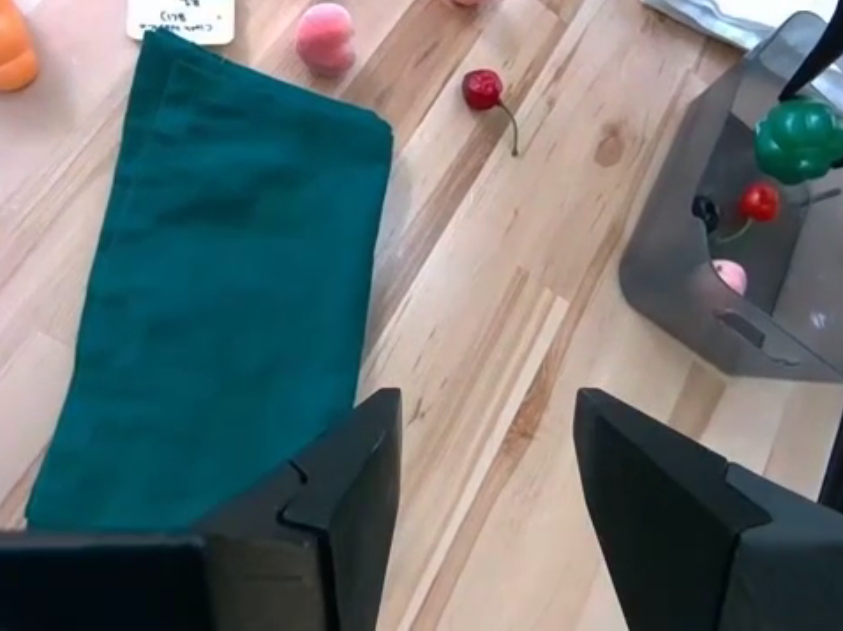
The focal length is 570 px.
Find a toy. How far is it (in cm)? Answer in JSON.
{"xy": [323, 41], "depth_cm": 29.2}
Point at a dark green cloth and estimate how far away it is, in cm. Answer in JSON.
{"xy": [221, 337], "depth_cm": 26.2}
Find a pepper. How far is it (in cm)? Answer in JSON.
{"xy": [805, 140], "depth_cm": 31.6}
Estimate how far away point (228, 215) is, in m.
0.274
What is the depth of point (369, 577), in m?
0.079
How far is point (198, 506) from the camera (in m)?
0.248
